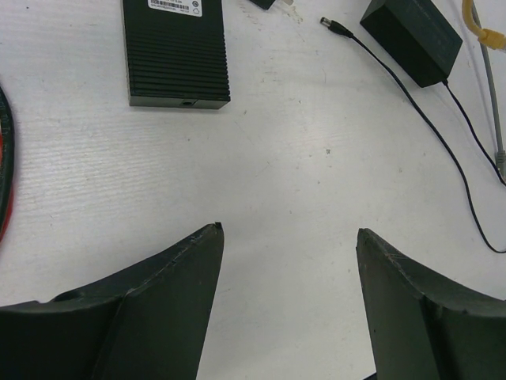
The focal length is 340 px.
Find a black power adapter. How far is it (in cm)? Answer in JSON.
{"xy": [175, 36], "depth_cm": 23.2}
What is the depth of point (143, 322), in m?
0.078
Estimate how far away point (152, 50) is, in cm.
22.5
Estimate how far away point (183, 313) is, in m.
0.103
